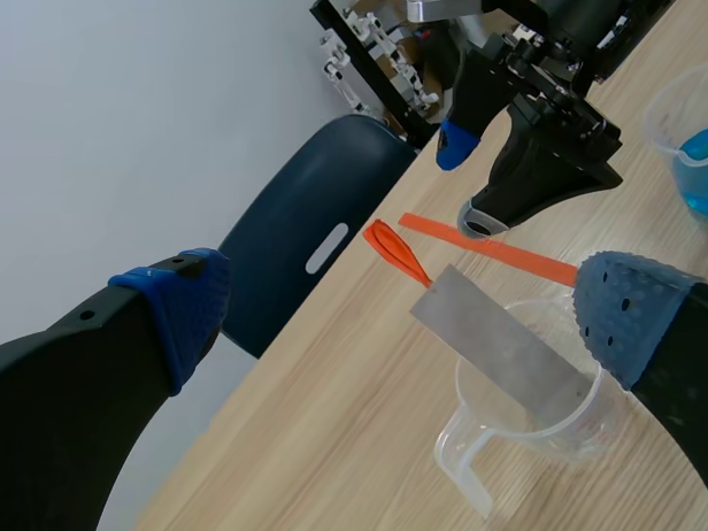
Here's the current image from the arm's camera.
Give me the depth of the surface at (184, 182).
Answer: Roughly 1.271 m.
Q: distance between the surface at (82, 17) and the surface at (68, 31)?
Answer: I'd say 0.060 m.
The surface at (52, 138) and the surface at (184, 182): distance?
Answer: That's roughly 0.327 m.
